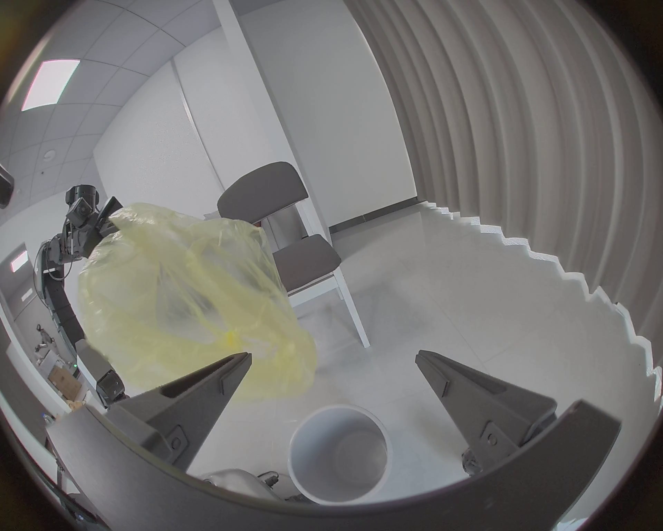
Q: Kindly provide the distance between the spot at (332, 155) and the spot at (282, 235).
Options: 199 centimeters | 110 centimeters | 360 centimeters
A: 110 centimeters
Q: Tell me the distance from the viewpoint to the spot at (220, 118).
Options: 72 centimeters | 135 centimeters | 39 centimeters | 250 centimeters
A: 135 centimeters
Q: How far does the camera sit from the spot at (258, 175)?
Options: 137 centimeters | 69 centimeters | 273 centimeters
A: 69 centimeters
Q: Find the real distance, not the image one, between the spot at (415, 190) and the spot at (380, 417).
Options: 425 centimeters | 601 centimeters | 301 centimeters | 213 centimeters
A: 213 centimeters
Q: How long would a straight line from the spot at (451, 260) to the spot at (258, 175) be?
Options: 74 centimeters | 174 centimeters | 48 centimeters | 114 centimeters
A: 114 centimeters
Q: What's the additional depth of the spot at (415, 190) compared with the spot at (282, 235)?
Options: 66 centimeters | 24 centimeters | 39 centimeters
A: 66 centimeters
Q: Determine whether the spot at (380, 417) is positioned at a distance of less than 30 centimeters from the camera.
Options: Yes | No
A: No
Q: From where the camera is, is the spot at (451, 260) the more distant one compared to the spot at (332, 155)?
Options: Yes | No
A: No
